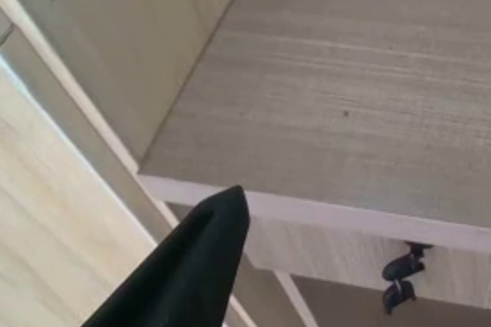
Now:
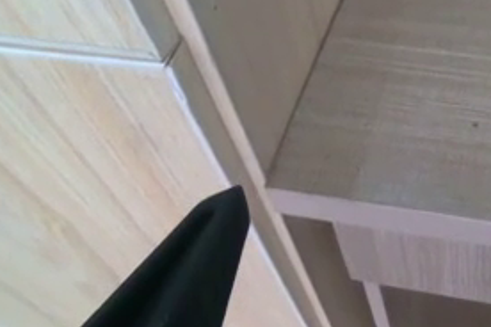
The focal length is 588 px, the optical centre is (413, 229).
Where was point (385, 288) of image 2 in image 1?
[296, 278]
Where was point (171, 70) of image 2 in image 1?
[1, 56]
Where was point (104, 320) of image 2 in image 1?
on the gripper
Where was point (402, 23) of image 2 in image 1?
[291, 17]
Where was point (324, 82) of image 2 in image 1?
[207, 73]
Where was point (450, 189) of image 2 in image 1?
[314, 175]
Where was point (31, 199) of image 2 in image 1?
out of view
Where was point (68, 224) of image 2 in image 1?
out of view
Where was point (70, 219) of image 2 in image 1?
out of view
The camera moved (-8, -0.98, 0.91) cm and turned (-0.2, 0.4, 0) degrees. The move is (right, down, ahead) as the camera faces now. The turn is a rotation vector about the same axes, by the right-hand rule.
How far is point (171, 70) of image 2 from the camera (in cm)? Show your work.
Same point in image 1: (1, 56)
Lens distortion: too large to triangulate
Depth by eye ≈ 24.2 cm
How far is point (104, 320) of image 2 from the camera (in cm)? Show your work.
Same point in image 1: it moves with the camera, so can't triangulate
Depth by eye ≈ 8.8 cm
